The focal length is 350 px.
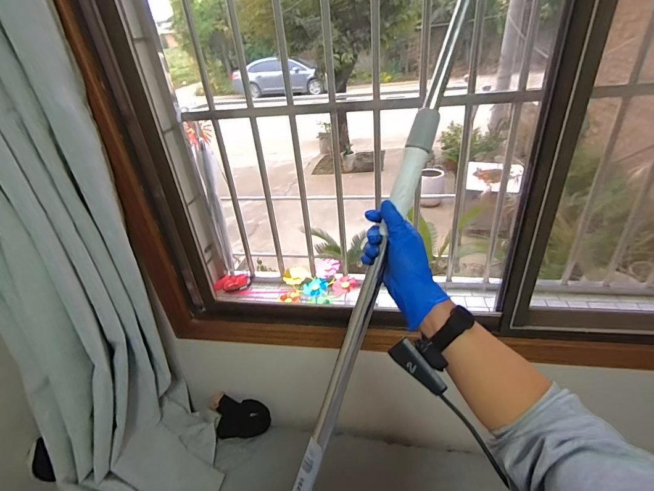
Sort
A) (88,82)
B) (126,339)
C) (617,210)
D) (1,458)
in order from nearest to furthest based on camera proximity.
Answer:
(88,82)
(126,339)
(1,458)
(617,210)

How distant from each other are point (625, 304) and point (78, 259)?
1.560 m

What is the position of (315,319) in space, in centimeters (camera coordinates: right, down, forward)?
(-3.8, 24.7, 116.0)

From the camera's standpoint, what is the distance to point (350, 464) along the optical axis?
1.242 m

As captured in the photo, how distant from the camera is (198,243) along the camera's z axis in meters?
1.267

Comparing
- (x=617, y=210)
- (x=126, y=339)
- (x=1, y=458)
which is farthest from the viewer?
(x=617, y=210)

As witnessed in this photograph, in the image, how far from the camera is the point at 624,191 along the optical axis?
1775mm

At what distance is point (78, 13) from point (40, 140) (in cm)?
28.7

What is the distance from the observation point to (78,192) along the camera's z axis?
798 millimetres

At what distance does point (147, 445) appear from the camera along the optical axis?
1.149 metres

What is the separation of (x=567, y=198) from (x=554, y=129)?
79.18 inches

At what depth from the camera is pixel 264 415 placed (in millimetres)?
1367

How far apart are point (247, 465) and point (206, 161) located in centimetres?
108.2

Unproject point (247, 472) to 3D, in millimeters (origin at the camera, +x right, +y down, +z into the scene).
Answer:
(-280, 802, 1230)

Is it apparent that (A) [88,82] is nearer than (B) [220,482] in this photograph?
Yes

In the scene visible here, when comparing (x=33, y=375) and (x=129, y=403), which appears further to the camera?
(x=129, y=403)

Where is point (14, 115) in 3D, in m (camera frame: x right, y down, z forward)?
(-0.601, -0.250, 0.671)

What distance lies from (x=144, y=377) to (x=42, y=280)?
18.45 inches

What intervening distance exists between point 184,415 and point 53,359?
0.572 metres

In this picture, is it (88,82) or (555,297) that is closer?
(88,82)

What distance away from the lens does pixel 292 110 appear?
1.017 m

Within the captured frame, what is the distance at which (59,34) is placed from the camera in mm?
714

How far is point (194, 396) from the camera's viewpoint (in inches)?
55.05
